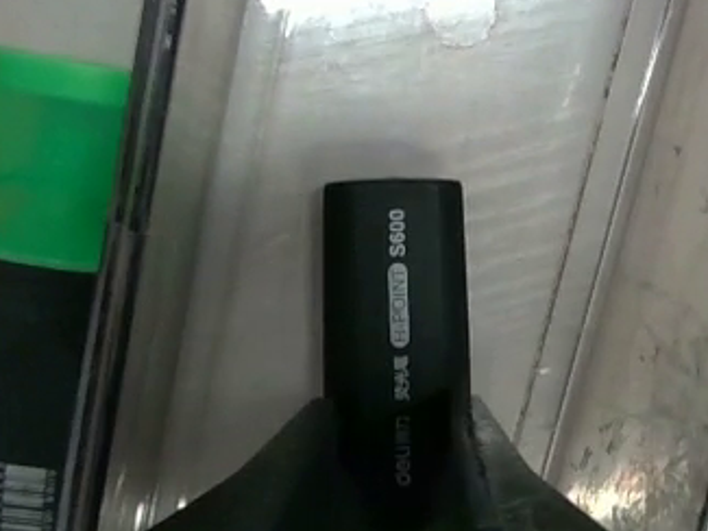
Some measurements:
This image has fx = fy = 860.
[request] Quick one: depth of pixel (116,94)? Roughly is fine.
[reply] Pixel (116,94) sits about 14 cm away.
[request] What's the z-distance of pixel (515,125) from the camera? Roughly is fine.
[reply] 15 cm, roughly.
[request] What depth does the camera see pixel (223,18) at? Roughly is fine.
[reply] Its depth is about 15 cm.
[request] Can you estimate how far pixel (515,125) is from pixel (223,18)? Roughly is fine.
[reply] roughly 5 cm
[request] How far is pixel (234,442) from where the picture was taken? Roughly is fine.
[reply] I'd say 16 cm.
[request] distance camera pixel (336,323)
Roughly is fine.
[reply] Close to 14 cm.
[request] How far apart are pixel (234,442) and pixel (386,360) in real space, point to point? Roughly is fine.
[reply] It comes to 4 cm.
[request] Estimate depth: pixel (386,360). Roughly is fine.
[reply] Estimated at 14 cm.
